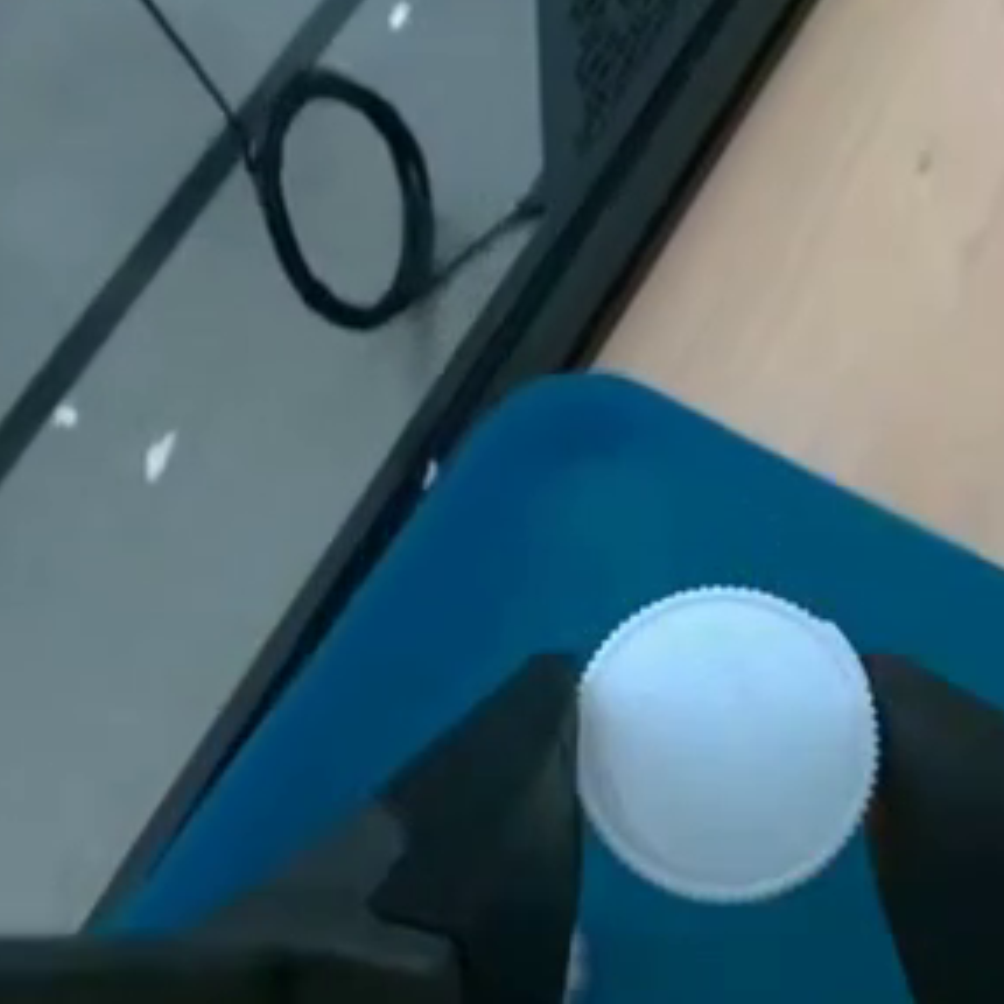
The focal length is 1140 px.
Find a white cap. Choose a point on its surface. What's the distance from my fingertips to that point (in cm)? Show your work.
Where the fingertips would meet: at (726, 709), depth ≈ 11.0 cm
White cap: at (725, 680), depth ≈ 9.3 cm
Ahead = object depth - fingertip depth = 9.3 - 11.0 = -1.7 cm
Right of the fingertips ≈ -0.2 cm
Down from the fingertips ≈ -0.5 cm
Distance = √(ahead² + right² + down²) = √((-1.7)² + (-0.2)² + (-0.5)²) = 1.8 cm
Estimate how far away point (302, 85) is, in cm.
117.2
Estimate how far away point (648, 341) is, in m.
0.248
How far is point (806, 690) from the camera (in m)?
0.092
